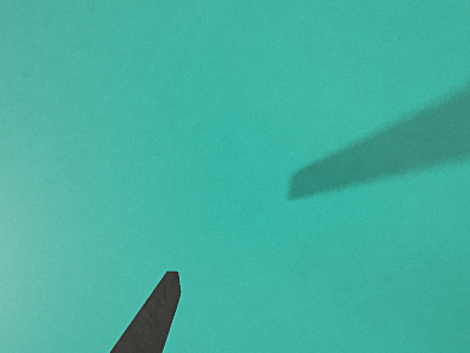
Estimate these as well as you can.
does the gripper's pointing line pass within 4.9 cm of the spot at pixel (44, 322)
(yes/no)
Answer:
No
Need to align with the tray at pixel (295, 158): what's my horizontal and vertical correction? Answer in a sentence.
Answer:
Go 1.1 cm left and 1.5 cm up.
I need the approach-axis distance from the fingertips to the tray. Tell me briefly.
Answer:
4.0 cm ahead.
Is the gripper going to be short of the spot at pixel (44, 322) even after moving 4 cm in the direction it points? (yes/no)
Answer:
No
